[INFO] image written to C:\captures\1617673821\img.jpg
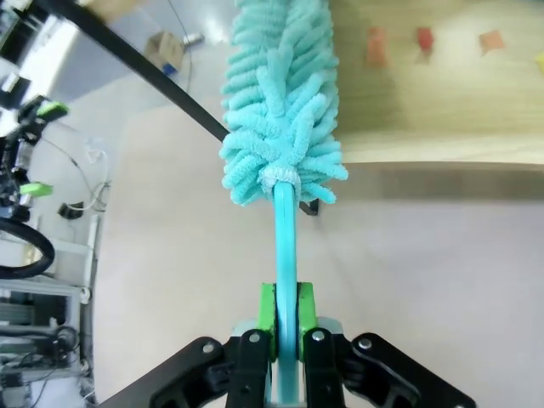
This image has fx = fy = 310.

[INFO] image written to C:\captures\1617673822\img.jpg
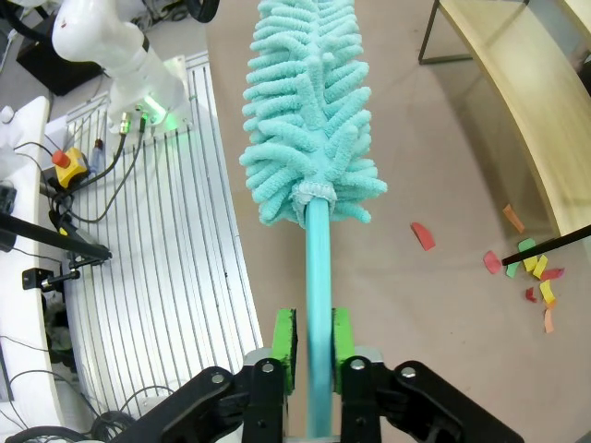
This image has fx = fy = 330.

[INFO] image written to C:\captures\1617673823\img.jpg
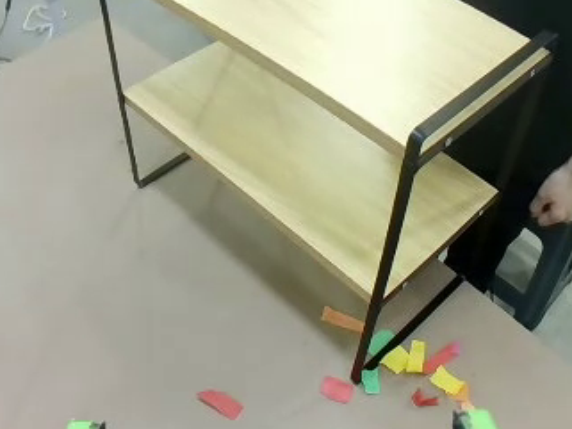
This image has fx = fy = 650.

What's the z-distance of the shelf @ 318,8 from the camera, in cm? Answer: 54.1 centimetres
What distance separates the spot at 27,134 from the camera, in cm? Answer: 92.1 centimetres
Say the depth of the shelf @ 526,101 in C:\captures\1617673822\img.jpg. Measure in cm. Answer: 34.6 centimetres
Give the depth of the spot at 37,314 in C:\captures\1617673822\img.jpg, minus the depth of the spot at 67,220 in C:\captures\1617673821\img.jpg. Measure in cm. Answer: -140.1 centimetres
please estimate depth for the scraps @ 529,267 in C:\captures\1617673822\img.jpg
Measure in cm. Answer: 44.8 centimetres
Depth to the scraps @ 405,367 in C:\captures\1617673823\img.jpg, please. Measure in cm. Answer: 69.5 centimetres
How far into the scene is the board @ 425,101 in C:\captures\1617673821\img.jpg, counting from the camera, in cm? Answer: 20.5 centimetres
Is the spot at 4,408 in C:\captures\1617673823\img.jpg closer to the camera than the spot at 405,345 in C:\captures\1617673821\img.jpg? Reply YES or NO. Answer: NO
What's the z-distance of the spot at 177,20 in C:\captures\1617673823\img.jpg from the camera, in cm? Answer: 264.3 centimetres
